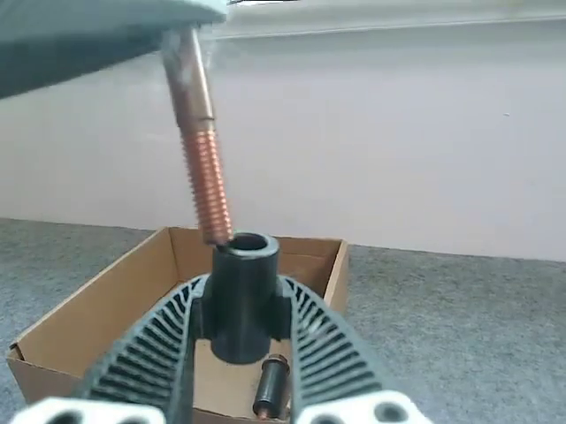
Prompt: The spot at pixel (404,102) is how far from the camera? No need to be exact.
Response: about 0.41 metres

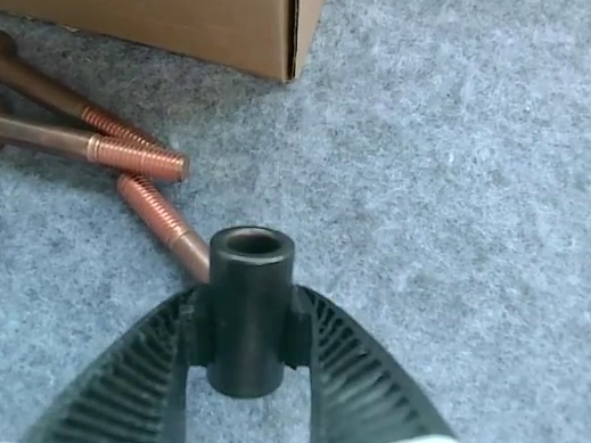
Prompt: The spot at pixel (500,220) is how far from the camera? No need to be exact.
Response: about 0.16 metres

